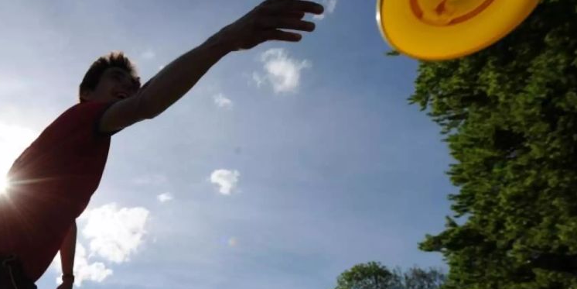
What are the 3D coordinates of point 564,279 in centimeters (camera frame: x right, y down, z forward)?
(584, 285, 1295)

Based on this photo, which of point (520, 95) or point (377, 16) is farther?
point (520, 95)

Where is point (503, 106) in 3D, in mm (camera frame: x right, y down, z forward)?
(4844, -855, 13823)

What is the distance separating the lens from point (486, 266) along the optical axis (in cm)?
1450

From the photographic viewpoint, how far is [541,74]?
12550 mm

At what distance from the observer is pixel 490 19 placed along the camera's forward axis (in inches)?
211

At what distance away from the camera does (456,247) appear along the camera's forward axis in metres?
14.9

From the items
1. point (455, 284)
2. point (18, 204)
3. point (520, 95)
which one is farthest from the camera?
point (455, 284)

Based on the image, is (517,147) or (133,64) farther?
(517,147)

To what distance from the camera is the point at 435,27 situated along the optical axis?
5668 mm

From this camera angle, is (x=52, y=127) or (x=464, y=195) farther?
(x=464, y=195)

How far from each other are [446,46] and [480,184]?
31.3 feet

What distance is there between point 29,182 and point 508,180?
494 inches

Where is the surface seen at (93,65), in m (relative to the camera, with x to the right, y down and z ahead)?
(-1.12, -0.46, 3.51)

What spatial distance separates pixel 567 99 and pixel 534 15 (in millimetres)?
1870

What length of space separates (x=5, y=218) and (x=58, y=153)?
0.37 m

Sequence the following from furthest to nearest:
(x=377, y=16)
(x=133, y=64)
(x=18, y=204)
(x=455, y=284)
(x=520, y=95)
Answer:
(x=455, y=284)
(x=520, y=95)
(x=377, y=16)
(x=133, y=64)
(x=18, y=204)

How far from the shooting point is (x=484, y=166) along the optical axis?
14.5 meters

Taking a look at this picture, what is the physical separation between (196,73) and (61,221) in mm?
1110

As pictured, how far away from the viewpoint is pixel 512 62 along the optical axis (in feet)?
43.9

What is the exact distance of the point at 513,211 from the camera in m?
13.5

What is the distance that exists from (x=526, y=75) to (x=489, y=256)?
4.30m

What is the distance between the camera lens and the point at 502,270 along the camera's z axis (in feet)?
46.0
